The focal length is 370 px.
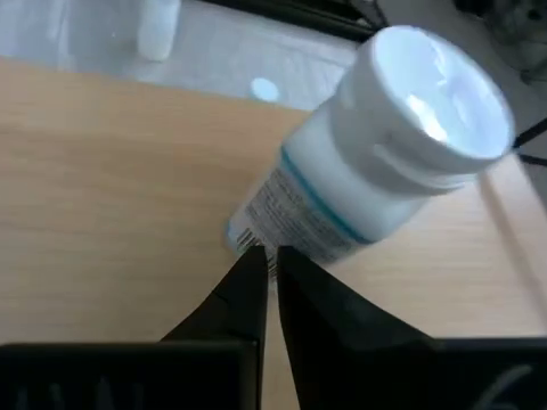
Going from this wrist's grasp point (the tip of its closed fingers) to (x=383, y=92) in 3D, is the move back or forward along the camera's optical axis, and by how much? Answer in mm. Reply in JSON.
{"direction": "back", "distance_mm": 28}

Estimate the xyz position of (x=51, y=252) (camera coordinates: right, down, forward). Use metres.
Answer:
(-0.070, 0.015, 0.111)

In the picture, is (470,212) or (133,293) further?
(470,212)

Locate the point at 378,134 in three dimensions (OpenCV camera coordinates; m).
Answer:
(0.024, -0.016, 0.087)

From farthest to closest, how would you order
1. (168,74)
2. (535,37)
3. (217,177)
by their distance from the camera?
(535,37)
(168,74)
(217,177)

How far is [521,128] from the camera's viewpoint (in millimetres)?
2416

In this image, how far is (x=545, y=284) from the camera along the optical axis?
20.1 centimetres

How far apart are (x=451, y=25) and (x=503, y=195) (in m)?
3.08

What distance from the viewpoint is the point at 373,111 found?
0.09 metres

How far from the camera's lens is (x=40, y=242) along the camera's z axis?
0.11 metres

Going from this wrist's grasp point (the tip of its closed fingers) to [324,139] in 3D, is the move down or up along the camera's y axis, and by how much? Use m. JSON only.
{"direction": "up", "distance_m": 0.035}

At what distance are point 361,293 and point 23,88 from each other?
6.11 inches

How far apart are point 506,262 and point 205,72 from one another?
1.030ft

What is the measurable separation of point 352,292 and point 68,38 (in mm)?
375

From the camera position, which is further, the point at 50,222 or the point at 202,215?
the point at 202,215

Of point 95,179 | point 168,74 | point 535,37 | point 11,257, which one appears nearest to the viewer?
point 11,257

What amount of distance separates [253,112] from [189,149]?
4.1 centimetres

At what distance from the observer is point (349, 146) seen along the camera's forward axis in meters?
0.09

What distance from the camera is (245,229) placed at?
0.421 ft

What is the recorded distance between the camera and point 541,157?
91.77 inches

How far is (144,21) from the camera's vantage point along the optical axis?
0.33 meters

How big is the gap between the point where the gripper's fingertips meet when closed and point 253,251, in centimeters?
1.3

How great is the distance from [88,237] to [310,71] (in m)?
0.39

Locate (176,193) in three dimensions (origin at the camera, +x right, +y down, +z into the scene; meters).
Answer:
(-0.037, -0.005, 0.139)

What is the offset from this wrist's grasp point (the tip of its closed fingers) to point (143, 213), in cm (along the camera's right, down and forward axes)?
(-4.9, -1.5, 2.0)

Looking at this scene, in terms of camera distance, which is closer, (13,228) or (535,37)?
(13,228)

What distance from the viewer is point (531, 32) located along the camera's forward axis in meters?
2.89
